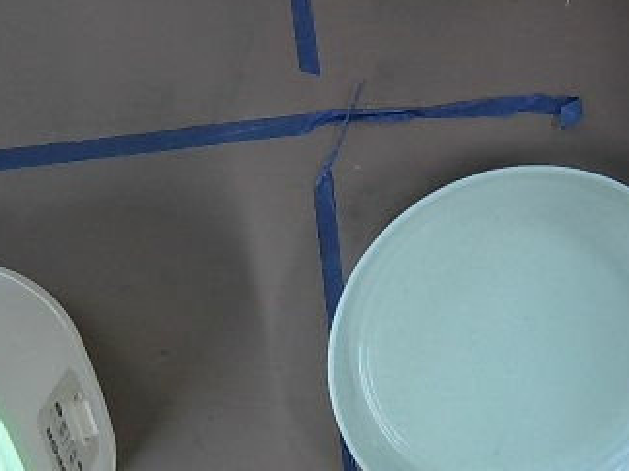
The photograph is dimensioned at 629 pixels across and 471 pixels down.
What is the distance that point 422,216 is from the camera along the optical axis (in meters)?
0.442

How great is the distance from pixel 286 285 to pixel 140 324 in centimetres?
7.9

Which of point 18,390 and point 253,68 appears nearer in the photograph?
point 18,390

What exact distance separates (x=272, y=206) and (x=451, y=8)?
131mm

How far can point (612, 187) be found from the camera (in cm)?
43.6

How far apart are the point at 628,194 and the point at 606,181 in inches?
0.50

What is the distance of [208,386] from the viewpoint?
474 millimetres

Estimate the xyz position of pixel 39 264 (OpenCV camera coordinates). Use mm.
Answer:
(-140, 15, 460)

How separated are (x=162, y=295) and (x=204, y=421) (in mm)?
73

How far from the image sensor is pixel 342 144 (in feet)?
1.482

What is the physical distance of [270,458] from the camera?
1.581ft

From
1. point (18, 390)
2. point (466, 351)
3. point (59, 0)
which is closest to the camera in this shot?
point (18, 390)

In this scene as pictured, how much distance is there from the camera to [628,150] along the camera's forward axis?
455 millimetres

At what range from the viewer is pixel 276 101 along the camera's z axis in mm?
447

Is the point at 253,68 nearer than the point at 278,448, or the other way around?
the point at 253,68

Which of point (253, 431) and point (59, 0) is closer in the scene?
point (59, 0)

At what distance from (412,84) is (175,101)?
0.384 feet

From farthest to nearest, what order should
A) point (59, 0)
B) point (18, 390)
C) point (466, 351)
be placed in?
point (466, 351)
point (59, 0)
point (18, 390)

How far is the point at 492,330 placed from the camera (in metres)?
0.463

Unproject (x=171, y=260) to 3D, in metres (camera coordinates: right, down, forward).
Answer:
(-0.073, 0.013, 0.461)

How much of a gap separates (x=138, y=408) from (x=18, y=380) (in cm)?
13.5

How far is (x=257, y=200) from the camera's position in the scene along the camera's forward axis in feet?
1.496

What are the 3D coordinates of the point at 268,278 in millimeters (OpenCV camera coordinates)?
(-24, 22, 463)
